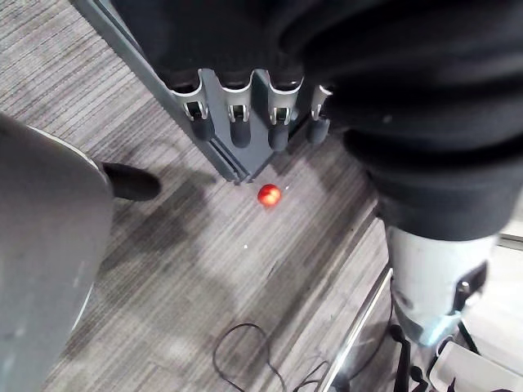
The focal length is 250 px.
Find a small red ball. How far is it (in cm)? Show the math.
Pixel: (270, 195)
Endpoints: (264, 205), (274, 185)
Apparent size = sqrt((274 - 264)**2 + (205 - 185)**2) = 22 px
Real size ~ 5.8 cm
Distance from the camera = focal length * real size / apparent size = 250 * 5.8 / 22 = 65.9 cm
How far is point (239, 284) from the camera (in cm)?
67.8
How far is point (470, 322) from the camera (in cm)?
113.4
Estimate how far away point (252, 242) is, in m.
0.69
